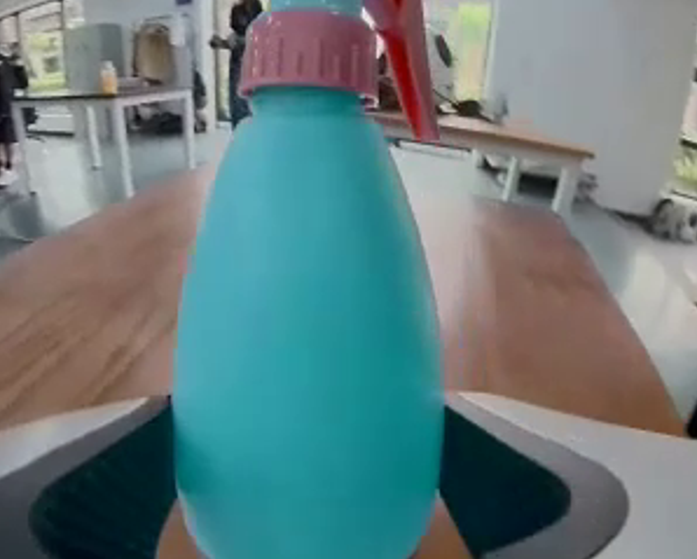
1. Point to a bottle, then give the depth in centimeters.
312,319, 8 centimetres
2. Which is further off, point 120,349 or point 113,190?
Point 113,190.
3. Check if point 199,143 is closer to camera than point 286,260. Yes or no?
No.
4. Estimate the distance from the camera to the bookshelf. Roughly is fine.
I don't see a bookshelf.
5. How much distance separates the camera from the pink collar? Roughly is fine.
About 8 centimetres.
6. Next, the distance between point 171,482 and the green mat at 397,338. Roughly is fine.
The camera can't see the green mat from here.
